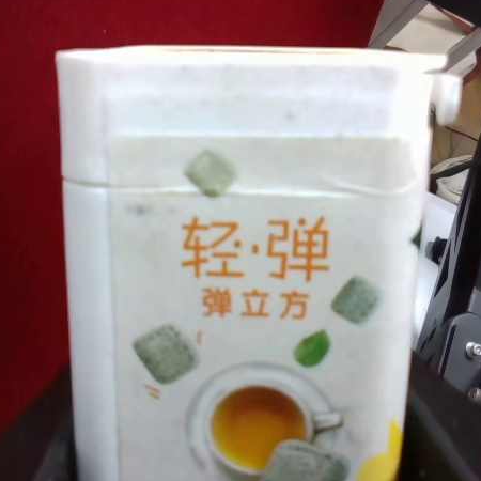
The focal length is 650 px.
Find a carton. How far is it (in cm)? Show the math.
Pixel: (245, 237)
Endpoints: (66, 264), (416, 264)
Apparent size = 416 - 66 = 350 px
Actual size ≈ 4.1 cm
Distance = focal length · actual size / apparent size = 650 · 4.1 / 350 = 7.6 cm
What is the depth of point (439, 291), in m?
0.57
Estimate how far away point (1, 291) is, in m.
0.36
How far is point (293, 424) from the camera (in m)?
0.08
